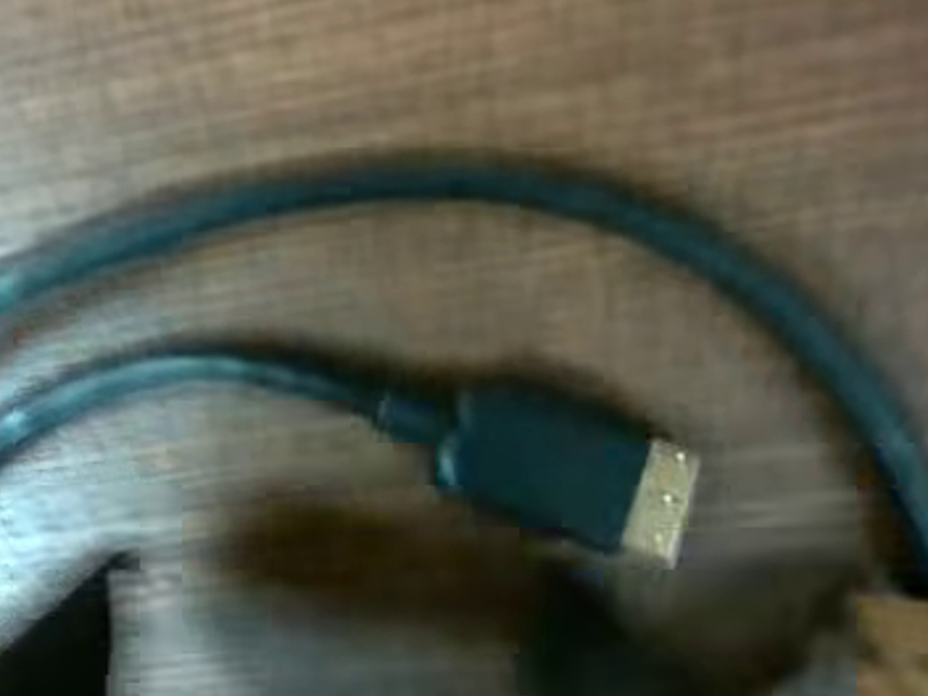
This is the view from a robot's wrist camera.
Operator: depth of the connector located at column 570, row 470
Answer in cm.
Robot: 9.6 cm
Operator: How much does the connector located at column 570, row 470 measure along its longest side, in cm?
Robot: 2.8 cm
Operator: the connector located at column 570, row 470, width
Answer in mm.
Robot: 16 mm
